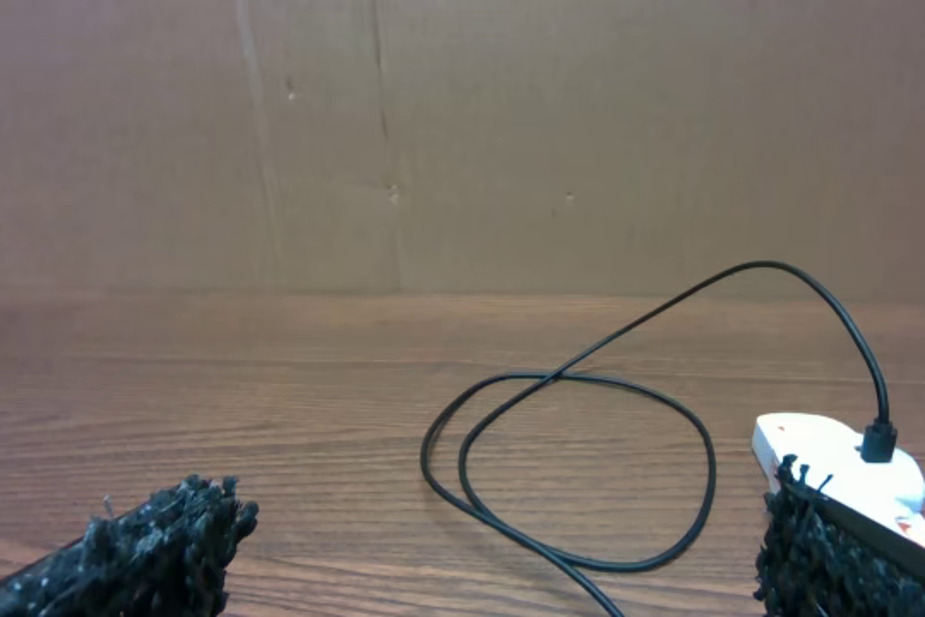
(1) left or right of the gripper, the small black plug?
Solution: right
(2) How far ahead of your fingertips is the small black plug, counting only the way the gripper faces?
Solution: 16.0 cm
